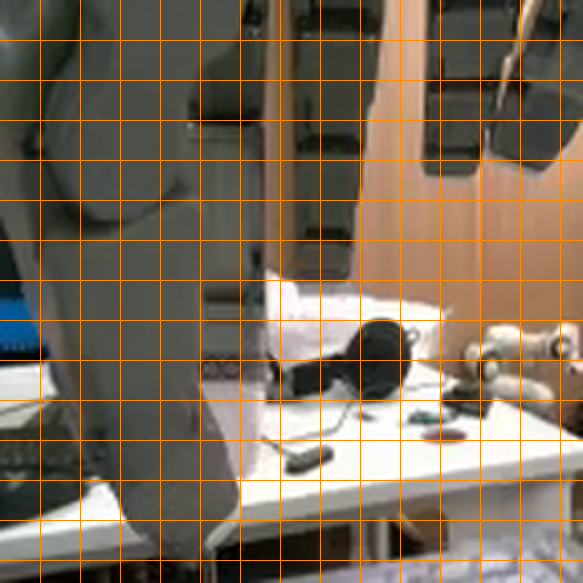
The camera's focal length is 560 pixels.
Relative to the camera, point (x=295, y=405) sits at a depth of 3 feet.
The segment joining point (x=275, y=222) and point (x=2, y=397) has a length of 5 feet.
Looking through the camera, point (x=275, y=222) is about 8 feet away.
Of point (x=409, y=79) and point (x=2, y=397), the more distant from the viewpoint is point (x=409, y=79).
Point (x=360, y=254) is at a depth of 8 feet.
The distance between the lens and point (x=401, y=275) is 8 feet.
